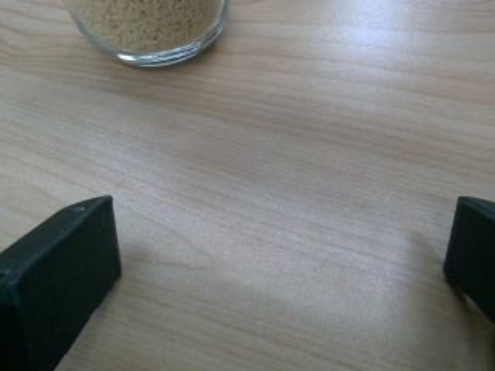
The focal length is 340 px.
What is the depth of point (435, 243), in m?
0.099
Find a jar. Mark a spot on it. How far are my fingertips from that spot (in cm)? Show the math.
Where the fingertips would meet: pixel (279, 204), depth ≈ 11.2 cm
Jar: pixel (150, 33), depth ≈ 11.1 cm
Forward = object depth - fingertip depth = 11.1 - 11.2 = -0.1 cm
Right of the fingertips ≈ -4.3 cm
Down from the fingertips ≈ -5.7 cm
Total distance = √(forward² + right² + down²) = √((-0.1)² + (-4.3)² + (-5.7)²) = 7.1 cm
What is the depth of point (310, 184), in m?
0.108
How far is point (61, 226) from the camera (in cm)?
6.6
